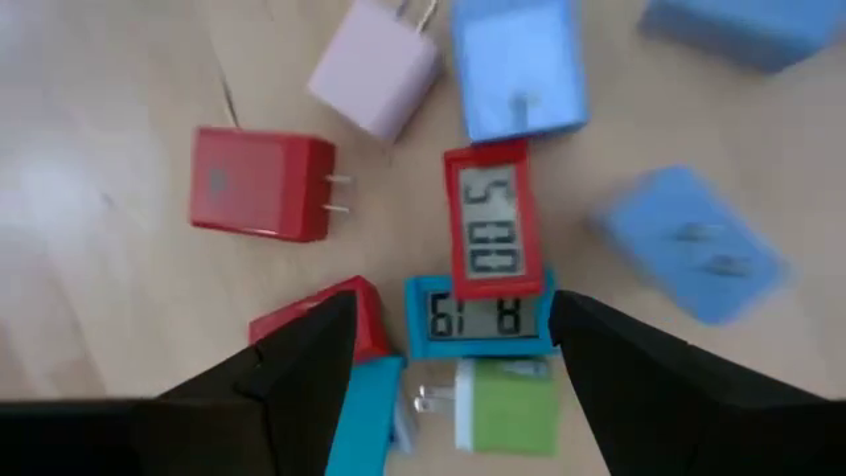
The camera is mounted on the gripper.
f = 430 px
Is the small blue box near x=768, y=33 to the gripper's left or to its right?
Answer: Right.
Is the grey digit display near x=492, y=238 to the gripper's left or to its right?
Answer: Right.
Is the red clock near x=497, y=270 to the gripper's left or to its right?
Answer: Right.
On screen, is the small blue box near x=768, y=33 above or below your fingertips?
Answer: The small blue box near x=768, y=33 appears above the fingertips in the 2D image.
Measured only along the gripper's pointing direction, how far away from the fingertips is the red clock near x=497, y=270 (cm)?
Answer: The red clock near x=497, y=270 is 5.4 cm ahead.
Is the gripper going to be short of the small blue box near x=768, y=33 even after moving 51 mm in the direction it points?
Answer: yes
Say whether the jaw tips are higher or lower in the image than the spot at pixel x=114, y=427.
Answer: The jaw tips are higher in the image.
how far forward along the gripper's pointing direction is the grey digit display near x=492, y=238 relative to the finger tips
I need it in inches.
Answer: About 2.3 in.
